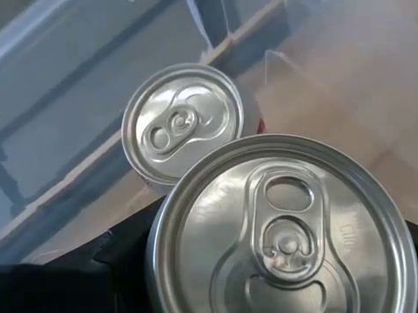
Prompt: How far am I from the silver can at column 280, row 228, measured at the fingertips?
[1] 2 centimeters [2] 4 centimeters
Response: 2

